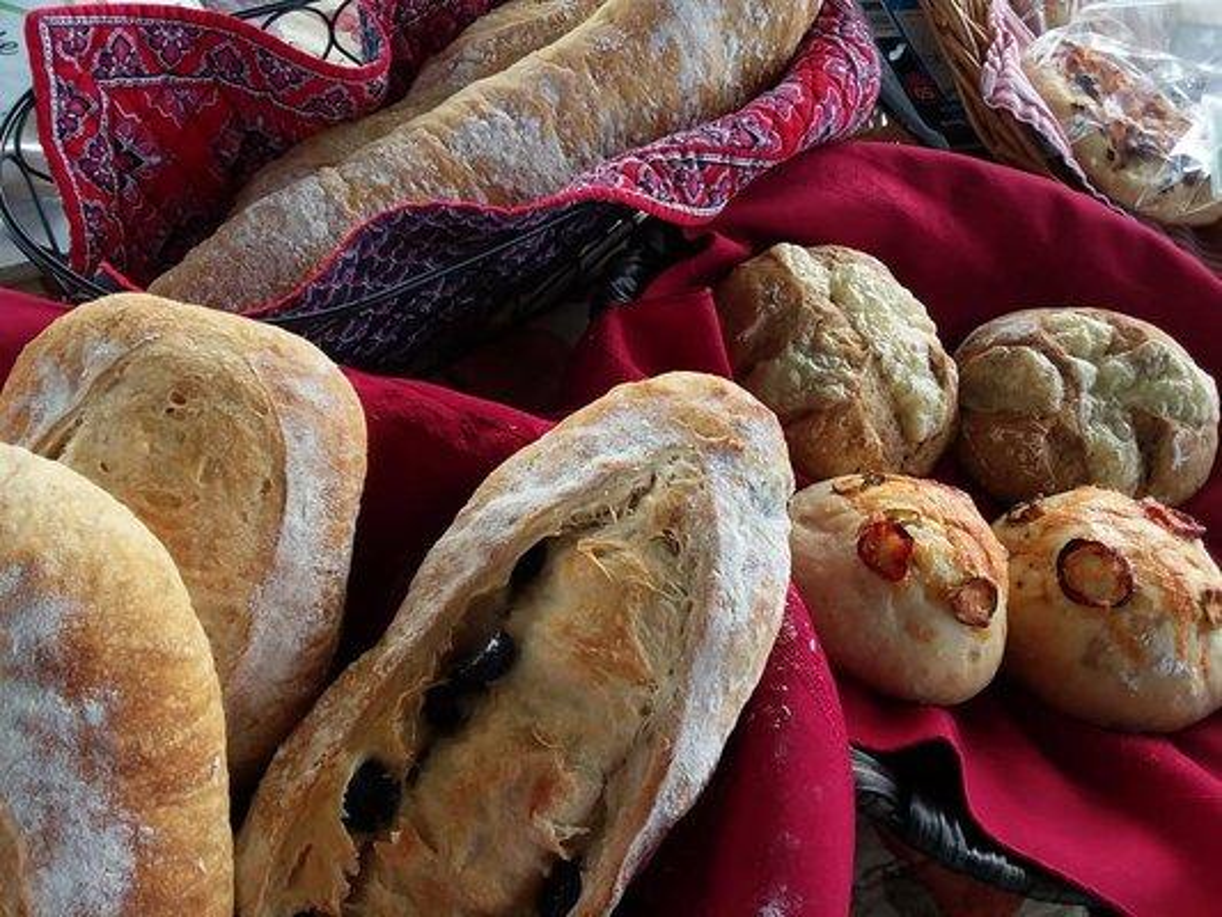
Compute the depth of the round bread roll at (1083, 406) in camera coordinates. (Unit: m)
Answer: It's 0.794 m away.
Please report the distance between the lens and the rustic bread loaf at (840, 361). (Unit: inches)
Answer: That's 30.1 in.
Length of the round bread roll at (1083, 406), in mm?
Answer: Looks like 98 mm.
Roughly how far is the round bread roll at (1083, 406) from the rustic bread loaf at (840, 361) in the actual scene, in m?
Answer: The distance is about 0.100 m.
